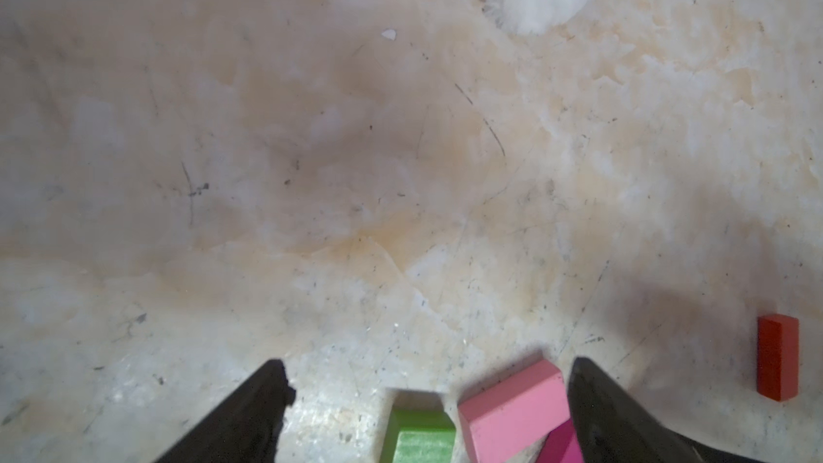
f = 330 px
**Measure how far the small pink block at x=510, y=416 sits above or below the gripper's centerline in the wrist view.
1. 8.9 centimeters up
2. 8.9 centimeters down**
2

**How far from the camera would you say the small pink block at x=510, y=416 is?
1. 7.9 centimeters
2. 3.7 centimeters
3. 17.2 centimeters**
3

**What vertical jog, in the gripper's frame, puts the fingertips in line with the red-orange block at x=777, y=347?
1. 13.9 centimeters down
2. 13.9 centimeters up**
1

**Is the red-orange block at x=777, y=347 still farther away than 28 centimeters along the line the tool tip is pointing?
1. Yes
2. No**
2

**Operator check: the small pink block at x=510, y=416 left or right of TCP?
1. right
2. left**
1

